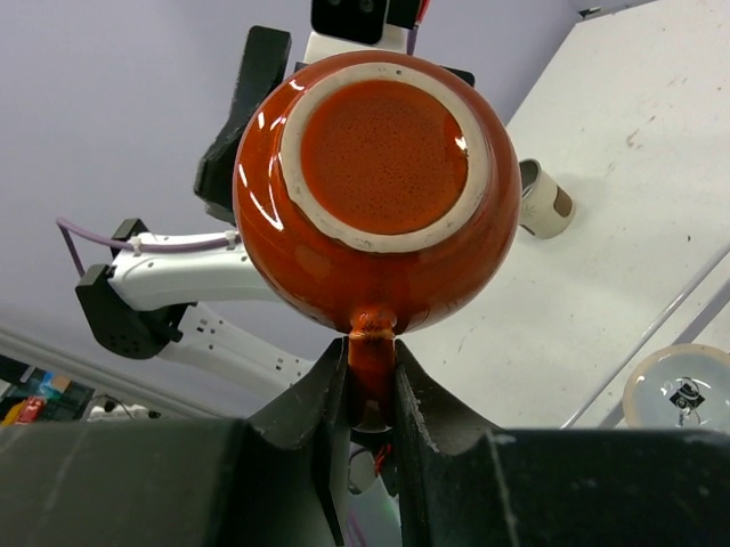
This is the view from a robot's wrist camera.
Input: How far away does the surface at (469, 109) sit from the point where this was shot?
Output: 11.7 centimetres
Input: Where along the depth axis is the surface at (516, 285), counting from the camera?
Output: 60.0 centimetres
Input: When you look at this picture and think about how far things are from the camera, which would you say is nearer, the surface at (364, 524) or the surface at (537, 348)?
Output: the surface at (537, 348)
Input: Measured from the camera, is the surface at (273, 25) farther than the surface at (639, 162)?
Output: yes
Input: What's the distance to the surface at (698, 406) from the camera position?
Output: 24.0 centimetres
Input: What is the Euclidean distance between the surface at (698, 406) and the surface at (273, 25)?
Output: 74.8 centimetres
